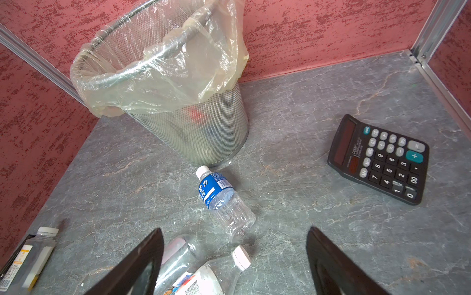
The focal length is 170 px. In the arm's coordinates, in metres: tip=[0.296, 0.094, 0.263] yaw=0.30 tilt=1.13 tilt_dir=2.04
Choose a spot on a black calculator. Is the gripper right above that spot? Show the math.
Black calculator: at (377, 158)
Where the gripper would land: (279, 260)
Gap right in the image ≈ 0.202 m
Gap up in the image ≈ 0.139 m
Image right, in the arm's axes = (cos(yaw), sin(yaw)) = (cos(0.30), sin(0.30)) = (0.955, 0.296)
Image up, in the arm's axes = (-sin(yaw), cos(yaw)) = (-0.296, 0.955)
Move = gap right * image right + gap up * image up = 0.202 * (0.955, 0.296) + 0.139 * (-0.296, 0.955) = (0.152, 0.193) m
Target = tip + move = (0.296, 0.094) + (0.152, 0.193) = (0.448, 0.287) m
Length of the move = sqrt(0.152^2 + 0.193^2) = 0.246 m
Lined up (within 0.02 m)? 0.246 >= 0.02, so no
